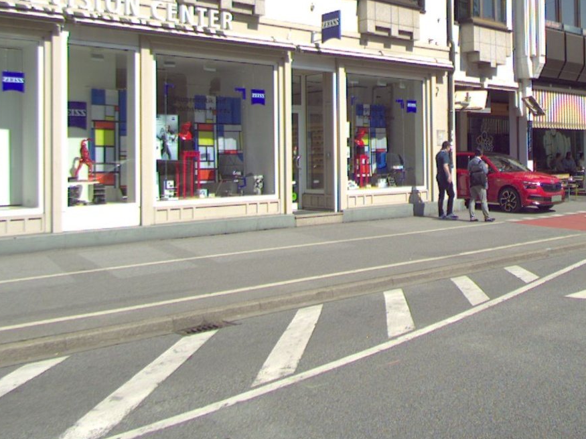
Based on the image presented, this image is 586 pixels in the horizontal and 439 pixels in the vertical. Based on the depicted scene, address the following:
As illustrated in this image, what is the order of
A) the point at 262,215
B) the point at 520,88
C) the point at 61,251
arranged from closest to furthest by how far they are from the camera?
1. the point at 61,251
2. the point at 262,215
3. the point at 520,88

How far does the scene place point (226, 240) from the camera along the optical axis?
12.1 metres

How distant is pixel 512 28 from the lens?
756 inches

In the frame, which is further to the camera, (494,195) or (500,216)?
(494,195)

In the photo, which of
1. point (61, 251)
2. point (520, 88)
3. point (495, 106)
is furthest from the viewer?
point (495, 106)

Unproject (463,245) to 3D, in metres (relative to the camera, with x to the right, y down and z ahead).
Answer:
(2.88, 0.44, 11.06)

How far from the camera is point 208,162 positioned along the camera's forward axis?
14.3 m

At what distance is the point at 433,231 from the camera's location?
1284 centimetres

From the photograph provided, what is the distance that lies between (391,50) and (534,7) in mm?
6377

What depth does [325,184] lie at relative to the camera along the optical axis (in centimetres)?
1501

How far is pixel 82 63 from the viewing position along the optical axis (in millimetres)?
12670

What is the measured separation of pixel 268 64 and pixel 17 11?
16.3 feet

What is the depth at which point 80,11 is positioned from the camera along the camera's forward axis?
11.2 meters

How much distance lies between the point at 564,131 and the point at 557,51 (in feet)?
22.1

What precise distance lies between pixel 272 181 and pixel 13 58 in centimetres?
523

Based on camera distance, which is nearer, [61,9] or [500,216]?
[61,9]

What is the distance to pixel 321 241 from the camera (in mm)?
11706

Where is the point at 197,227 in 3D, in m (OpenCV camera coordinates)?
(-1.70, 0.12, 12.61)

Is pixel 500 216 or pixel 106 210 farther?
pixel 500 216

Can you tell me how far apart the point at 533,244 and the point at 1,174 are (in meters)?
9.11

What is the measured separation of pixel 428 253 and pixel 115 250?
492cm

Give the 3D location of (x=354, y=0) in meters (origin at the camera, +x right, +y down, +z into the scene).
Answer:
(1.41, -4.80, 14.75)

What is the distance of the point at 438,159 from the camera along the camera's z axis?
15.4 metres
